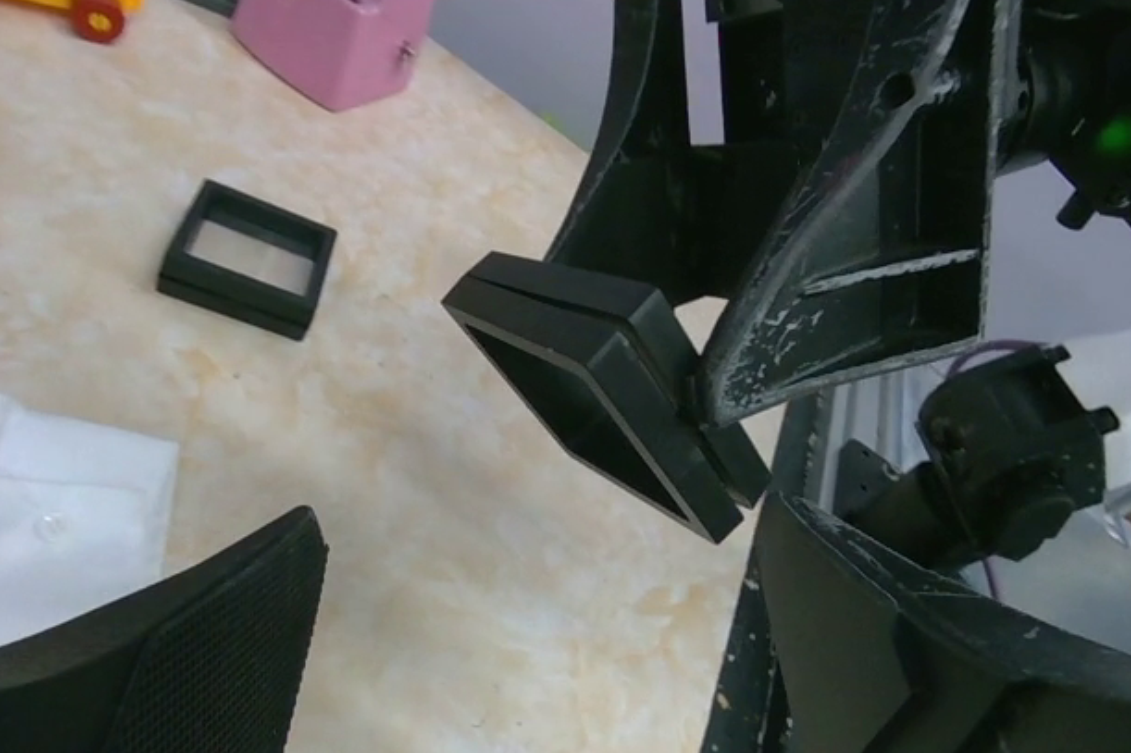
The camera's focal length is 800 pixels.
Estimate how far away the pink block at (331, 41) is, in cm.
53.3
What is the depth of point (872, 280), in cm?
19.2
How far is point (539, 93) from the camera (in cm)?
73.9
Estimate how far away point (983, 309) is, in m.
0.190
